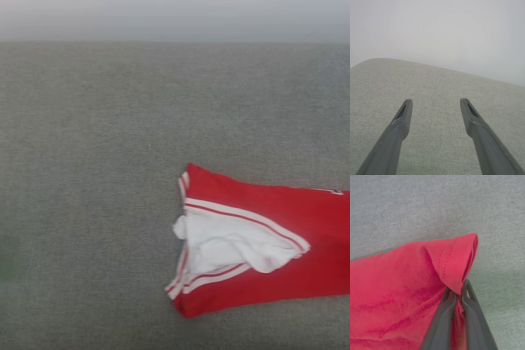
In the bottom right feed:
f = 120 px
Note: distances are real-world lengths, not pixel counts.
Between the spot at pixel (492, 328) and the spot at pixel (369, 340), the distance is 14.9 cm.
In this image, the depth of the spot at pixel (500, 222) is roughly 15.1 cm.
Between the spot at pixel (485, 289) and the spot at pixel (384, 222), the one closer to the camera is the spot at pixel (485, 289).
The spot at pixel (492, 328) has a depth from the camera of 14.1 cm.
The range from the camera to the spot at pixel (521, 241) is 14.3 cm.
The photo places the spot at pixel (369, 340) at a depth of 15.1 cm.
